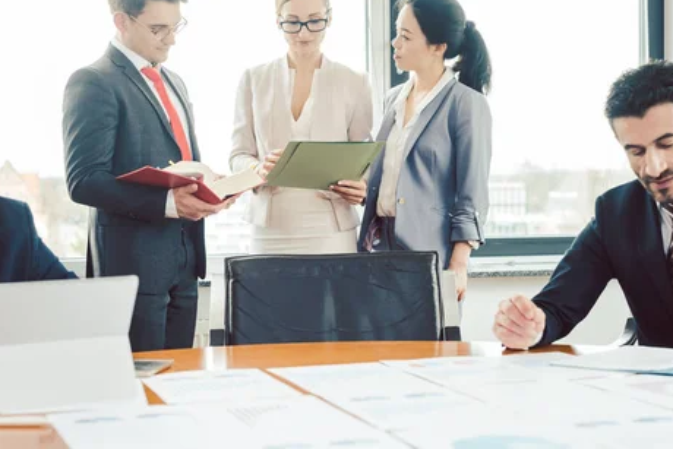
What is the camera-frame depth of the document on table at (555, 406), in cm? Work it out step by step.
Edge pixels: (481, 385), (669, 416)
Actual size parallel to the image plane ~ 28.2 cm
Size in pixels = sqrt((669 - 481)**2 + (416 - 385)**2) = 191 px
Focal length ~ 970 px
Distance = focal length * actual size / size in pixels = 970 * 28.2 / 191 = 143.2 cm
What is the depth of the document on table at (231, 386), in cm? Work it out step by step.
Edge pixels: (149, 389), (286, 384)
Actual size parallel to the image plane ~ 22.1 cm
Size in pixels = sqrt((286 - 149)**2 + (389 - 384)**2) = 137 px
Distance = focal length * actual size / size in pixels = 970 * 22.1 / 137 = 156.5 cm
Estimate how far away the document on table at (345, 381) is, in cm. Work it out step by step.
Edge pixels: (271, 369), (440, 389)
Actual size parallel to the image plane ~ 28.6 cm
Size in pixels = sqrt((440 - 271)**2 + (389 - 369)**2) = 170 px
Distance = focal length * actual size / size in pixels = 970 * 28.6 / 170 = 163.2 cm
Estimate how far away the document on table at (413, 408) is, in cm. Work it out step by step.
Edge pixels: (341, 408), (480, 402)
Actual size parallel to the image plane ~ 20.0 cm
Size in pixels = sqrt((480 - 341)**2 + (408 - 402)**2) = 139 px
Distance = focal length * actual size / size in pixels = 970 * 20.0 / 139 = 139.6 cm
